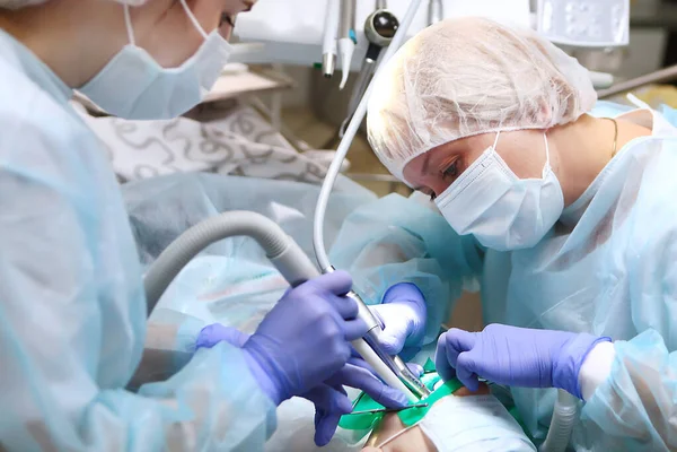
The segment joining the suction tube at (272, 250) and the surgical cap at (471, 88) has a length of 31 cm.
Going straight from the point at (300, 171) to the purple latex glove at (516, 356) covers 64 cm.
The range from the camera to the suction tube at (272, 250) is 98 cm.
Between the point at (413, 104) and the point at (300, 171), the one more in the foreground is the point at (413, 104).
